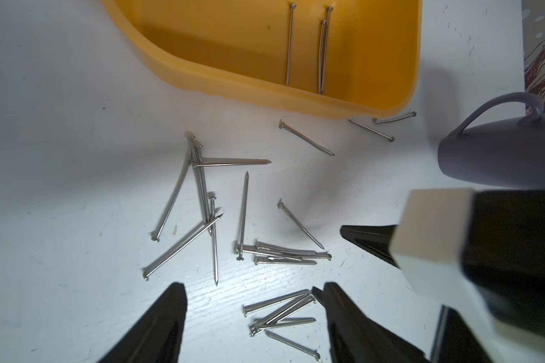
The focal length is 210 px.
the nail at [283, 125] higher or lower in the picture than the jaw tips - Higher
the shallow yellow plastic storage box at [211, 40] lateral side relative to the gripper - Left
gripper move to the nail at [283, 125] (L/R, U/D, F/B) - 0.026 m to the right, 0.036 m up and 0.140 m forward
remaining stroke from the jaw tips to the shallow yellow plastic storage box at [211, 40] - 0.145 m
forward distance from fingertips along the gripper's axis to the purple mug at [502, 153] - 0.157 m
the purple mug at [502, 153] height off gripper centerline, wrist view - 0.001 m up
